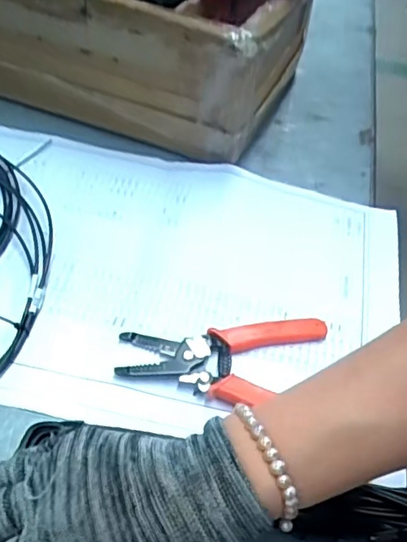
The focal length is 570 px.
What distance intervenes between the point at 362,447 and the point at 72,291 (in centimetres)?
26.3

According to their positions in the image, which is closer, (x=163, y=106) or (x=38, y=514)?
(x=38, y=514)

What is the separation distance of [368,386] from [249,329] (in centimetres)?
16.4

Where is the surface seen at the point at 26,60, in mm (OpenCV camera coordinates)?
(-173, -201, 596)

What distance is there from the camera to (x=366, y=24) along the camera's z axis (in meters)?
0.996

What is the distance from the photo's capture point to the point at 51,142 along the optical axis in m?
0.575

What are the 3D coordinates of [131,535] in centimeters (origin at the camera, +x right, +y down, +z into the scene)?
(-2.9, 10.5, 21.3)

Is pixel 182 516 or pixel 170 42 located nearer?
pixel 182 516

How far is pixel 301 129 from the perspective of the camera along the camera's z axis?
0.668 metres

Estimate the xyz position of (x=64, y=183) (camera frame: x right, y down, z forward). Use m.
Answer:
(-0.125, -0.076, 0.529)

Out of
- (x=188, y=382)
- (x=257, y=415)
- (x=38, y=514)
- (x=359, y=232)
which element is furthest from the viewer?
(x=359, y=232)

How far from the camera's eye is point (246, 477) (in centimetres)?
23.1

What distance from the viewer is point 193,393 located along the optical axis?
0.371 metres

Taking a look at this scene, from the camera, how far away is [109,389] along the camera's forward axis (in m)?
0.371

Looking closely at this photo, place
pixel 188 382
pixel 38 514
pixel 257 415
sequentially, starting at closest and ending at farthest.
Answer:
pixel 38 514
pixel 257 415
pixel 188 382

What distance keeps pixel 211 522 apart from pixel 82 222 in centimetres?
31.8

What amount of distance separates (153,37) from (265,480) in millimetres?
426

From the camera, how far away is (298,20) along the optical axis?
70.4 centimetres

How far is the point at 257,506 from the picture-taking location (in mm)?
229

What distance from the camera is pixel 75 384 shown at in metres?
0.371

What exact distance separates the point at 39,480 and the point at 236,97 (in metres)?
0.404

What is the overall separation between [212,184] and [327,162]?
14.9 centimetres

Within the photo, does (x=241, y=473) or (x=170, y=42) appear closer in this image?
(x=241, y=473)
